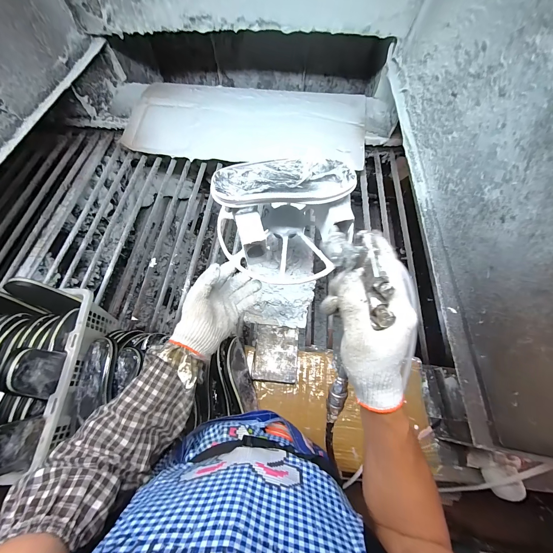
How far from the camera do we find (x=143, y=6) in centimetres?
93.9

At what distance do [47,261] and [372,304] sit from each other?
1122 mm

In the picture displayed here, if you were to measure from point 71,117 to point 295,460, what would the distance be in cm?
152.1

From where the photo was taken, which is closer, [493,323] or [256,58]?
[493,323]

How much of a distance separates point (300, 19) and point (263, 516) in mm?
1381

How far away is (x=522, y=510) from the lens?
3.419 ft

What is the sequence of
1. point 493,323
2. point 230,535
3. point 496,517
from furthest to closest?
point 496,517 > point 493,323 > point 230,535

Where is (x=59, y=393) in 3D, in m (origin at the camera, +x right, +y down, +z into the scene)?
(-0.411, 0.221, 0.472)

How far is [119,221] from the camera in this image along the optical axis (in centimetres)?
111.7

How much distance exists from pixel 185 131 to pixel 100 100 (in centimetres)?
42.4

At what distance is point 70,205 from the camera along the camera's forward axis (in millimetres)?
963

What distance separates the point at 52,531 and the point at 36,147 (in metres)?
1.39

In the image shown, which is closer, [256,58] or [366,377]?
[366,377]

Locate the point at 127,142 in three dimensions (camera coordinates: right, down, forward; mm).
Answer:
(-617, -556, 1031)

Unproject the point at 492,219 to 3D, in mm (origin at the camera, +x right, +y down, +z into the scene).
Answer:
(417, -109, 479)

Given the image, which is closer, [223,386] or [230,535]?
[230,535]

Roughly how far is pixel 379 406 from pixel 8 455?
1.858 feet

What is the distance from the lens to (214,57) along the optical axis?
142.1 cm

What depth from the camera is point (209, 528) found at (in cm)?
21.6

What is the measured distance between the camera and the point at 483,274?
19.18 inches

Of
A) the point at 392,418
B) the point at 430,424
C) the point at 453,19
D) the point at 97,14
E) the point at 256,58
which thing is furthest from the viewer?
the point at 256,58

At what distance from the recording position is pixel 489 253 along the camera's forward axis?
0.48 m

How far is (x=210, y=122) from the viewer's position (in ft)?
3.51
